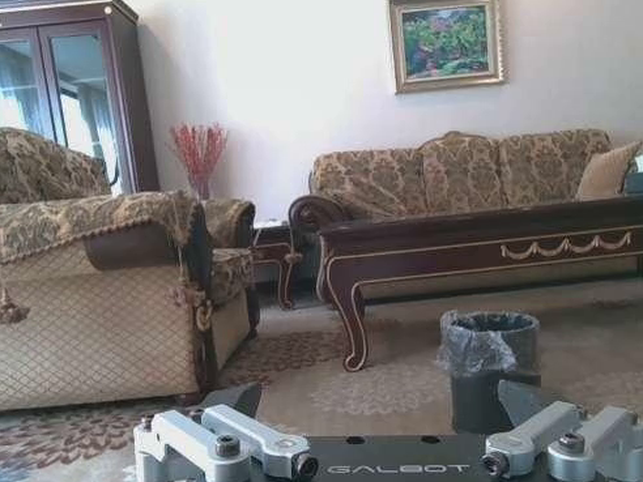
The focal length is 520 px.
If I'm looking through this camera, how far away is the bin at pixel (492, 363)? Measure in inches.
I'd estimate 43.4 inches.
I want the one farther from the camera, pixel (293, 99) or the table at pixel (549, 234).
Pixel (293, 99) is deeper.
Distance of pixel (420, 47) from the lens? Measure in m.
I'd say 3.702 meters.
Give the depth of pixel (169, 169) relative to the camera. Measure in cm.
384.9 centimeters.
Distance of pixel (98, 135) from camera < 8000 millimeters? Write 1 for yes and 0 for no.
1
